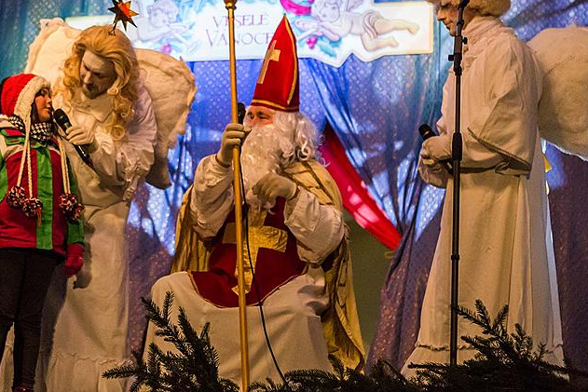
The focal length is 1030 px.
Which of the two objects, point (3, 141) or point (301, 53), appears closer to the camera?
point (3, 141)

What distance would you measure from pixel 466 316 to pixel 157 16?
196 inches

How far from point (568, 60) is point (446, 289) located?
3.33ft

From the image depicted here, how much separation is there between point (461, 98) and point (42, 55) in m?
1.96

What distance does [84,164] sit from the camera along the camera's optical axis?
4177 millimetres

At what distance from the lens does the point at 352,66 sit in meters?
6.13

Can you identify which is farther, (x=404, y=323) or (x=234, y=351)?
(x=404, y=323)

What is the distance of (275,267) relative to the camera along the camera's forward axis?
159 inches

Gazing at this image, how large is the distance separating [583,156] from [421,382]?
8.19 ft

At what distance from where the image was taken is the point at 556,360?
12.0ft

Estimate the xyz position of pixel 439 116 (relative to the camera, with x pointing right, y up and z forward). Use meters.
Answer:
(0.83, 0.46, 5.93)

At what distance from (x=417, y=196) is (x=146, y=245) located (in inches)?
64.5

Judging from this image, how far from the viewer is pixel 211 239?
4203mm

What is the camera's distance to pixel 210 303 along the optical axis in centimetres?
389

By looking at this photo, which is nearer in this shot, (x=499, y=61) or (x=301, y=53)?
(x=499, y=61)

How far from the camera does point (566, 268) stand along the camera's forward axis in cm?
563

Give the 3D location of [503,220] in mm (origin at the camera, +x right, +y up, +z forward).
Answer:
(739, -85, 3660)

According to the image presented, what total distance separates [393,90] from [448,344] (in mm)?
2735

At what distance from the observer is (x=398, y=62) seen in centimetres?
608

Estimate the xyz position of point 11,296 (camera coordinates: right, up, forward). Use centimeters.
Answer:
(-100, -36, 362)

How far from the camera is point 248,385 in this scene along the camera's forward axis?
3.44 metres
